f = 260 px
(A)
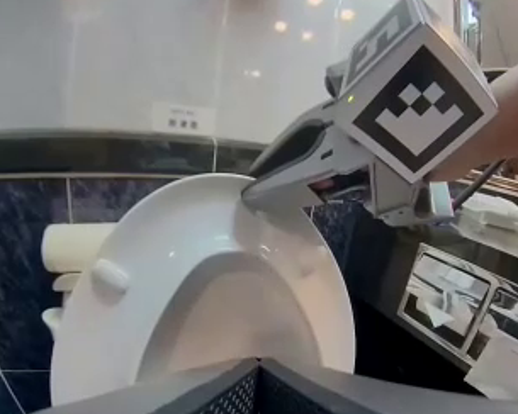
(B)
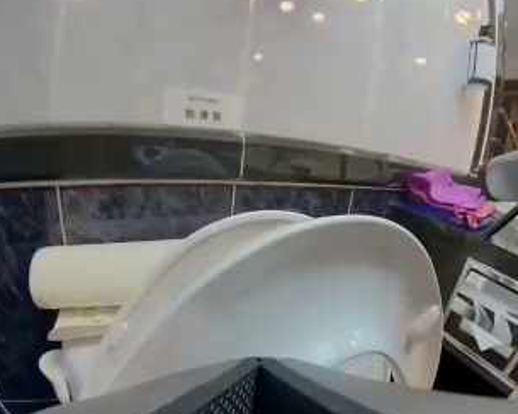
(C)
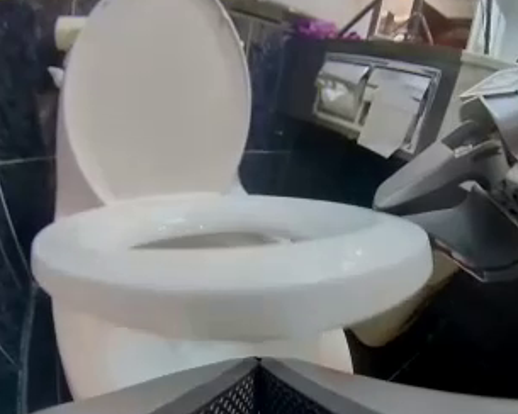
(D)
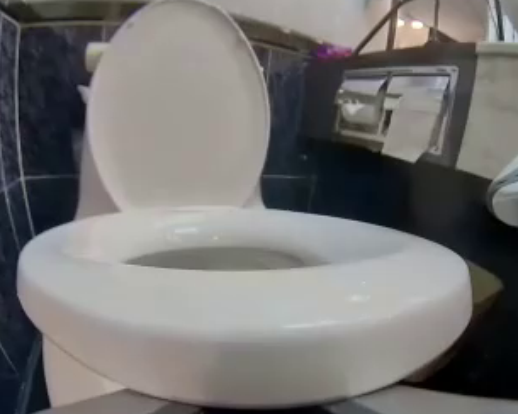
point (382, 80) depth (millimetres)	516
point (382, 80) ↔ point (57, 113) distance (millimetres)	797
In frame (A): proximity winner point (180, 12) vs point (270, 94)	point (180, 12)
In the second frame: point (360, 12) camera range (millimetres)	362
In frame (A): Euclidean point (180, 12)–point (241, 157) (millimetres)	265
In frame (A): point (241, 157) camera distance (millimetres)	456
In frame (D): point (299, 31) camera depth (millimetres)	729
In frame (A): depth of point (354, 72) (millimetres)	128
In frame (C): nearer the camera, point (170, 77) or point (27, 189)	point (170, 77)
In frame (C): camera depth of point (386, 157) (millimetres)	507
